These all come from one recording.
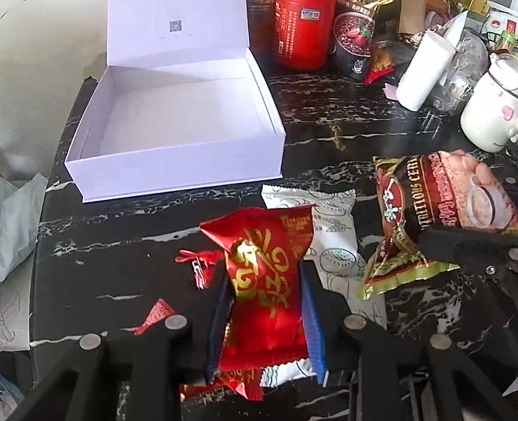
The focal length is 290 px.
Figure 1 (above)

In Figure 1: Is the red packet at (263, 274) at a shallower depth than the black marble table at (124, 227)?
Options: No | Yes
Yes

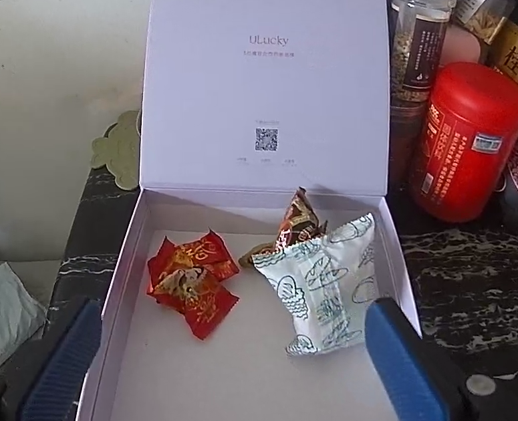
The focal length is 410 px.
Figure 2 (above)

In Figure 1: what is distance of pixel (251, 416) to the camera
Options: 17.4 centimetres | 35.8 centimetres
17.4 centimetres

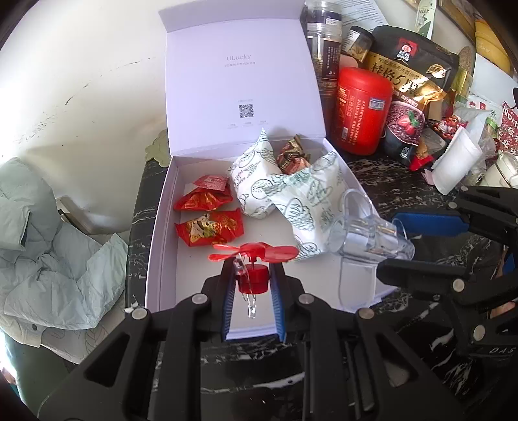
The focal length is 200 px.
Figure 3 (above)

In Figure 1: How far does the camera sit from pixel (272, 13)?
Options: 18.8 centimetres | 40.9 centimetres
40.9 centimetres

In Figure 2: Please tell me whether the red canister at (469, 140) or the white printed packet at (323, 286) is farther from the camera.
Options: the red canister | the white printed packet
the red canister

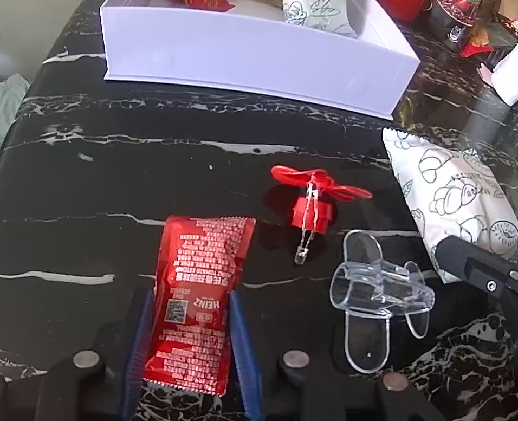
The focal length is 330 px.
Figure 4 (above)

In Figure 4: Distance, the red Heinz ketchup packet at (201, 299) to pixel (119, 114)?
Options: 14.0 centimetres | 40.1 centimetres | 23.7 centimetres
14.0 centimetres

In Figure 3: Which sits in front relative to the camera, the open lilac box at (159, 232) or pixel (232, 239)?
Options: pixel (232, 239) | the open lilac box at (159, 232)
the open lilac box at (159, 232)

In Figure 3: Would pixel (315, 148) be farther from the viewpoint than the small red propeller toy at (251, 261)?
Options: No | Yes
Yes

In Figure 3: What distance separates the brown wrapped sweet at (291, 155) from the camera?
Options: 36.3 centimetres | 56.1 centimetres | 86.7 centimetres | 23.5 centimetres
23.5 centimetres

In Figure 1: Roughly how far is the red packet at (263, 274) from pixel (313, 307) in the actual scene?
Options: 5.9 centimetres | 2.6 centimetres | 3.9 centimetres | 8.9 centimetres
2.6 centimetres

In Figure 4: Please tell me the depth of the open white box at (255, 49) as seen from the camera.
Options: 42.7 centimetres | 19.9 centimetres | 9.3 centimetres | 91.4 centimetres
19.9 centimetres

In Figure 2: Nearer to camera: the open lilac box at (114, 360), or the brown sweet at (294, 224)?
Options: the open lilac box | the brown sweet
the open lilac box

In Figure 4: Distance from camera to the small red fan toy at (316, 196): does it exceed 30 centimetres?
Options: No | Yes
No

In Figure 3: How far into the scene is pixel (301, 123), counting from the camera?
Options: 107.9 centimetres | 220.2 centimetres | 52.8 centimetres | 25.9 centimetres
25.9 centimetres

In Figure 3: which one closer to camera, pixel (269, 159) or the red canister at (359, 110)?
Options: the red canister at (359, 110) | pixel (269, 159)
pixel (269, 159)

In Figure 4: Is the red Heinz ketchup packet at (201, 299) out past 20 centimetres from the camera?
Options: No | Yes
No

